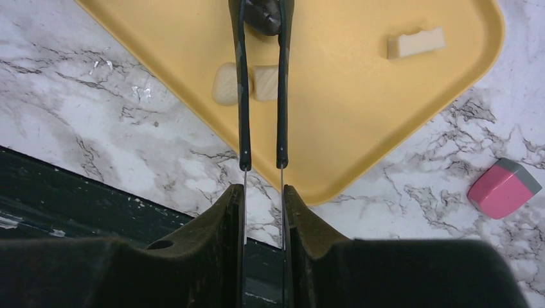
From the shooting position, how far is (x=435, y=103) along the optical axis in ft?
0.775

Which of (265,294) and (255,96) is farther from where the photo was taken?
(265,294)

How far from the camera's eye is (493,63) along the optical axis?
0.222 metres

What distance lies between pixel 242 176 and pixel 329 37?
0.137 metres

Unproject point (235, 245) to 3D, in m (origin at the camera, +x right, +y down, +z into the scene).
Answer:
(-0.013, 0.031, 0.096)

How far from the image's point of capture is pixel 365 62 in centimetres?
22.3

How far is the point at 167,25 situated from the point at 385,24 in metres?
0.164

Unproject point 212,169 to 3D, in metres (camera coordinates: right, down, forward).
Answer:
(-0.054, 0.012, 0.246)

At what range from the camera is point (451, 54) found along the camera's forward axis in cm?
22.6

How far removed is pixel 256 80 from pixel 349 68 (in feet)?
0.249

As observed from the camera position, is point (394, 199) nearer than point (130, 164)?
No

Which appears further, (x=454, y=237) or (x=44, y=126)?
(x=454, y=237)

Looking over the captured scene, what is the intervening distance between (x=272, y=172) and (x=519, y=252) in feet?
1.024

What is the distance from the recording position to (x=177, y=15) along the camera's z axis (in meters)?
0.198

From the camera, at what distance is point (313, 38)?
213 mm

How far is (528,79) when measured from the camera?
0.802 feet

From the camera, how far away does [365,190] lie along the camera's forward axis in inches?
10.64
